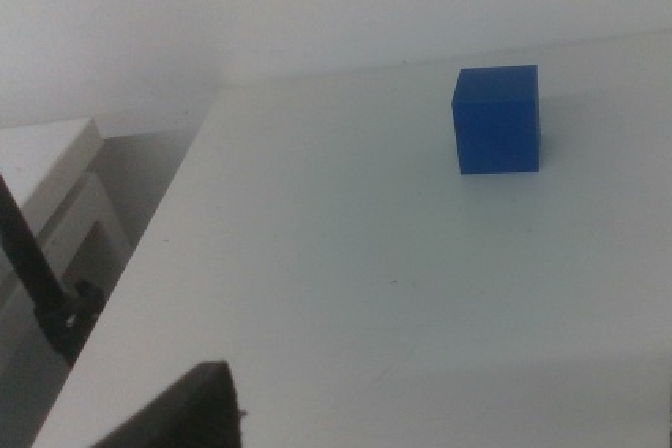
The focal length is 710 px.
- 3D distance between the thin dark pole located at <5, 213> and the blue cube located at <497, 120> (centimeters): 28.8
